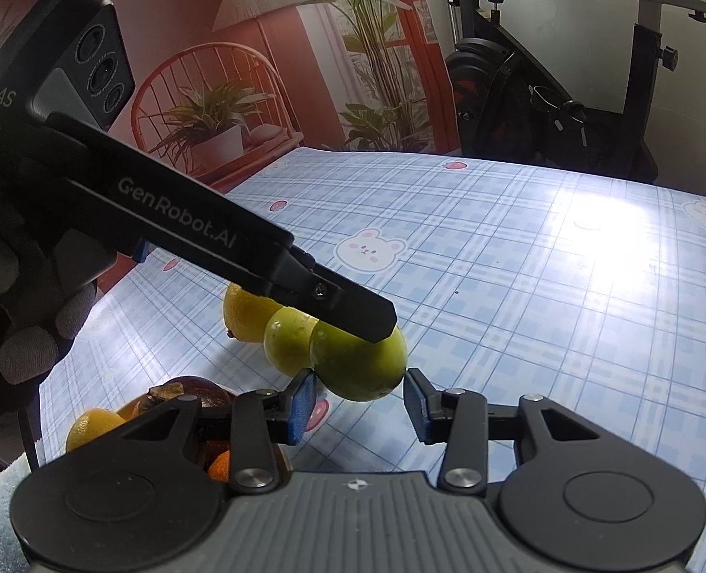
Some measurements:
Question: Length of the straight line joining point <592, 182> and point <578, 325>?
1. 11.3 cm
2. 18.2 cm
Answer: 2

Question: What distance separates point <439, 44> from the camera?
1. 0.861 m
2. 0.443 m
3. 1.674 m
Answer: 1

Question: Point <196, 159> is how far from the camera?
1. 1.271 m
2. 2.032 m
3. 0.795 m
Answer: 3

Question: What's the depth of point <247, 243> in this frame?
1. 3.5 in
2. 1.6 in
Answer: 1

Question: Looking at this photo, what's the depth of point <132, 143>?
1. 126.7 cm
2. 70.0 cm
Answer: 2

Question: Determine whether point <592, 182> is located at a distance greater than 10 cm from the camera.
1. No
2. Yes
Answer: 2

